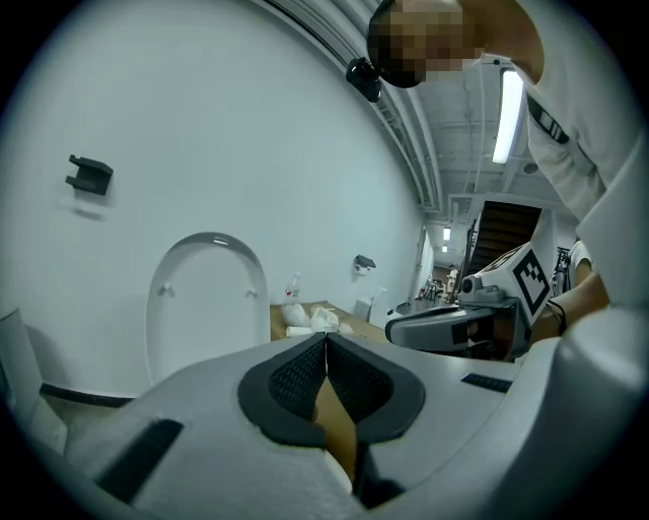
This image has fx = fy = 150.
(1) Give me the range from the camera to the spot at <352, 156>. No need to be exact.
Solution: Approx. 1.10 m.
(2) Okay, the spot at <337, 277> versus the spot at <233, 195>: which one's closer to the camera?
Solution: The spot at <233, 195>.
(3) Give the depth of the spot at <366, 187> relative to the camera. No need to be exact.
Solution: Approx. 1.31 m.
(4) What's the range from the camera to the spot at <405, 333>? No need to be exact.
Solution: Approx. 0.11 m.
